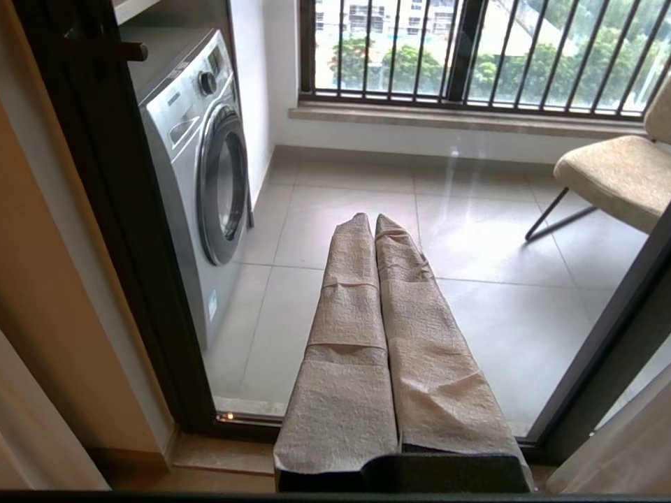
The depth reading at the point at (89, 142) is 26.5 in.
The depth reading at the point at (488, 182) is 82.2 in.
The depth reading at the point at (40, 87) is 24.2 in.
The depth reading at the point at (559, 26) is 74.2 in.
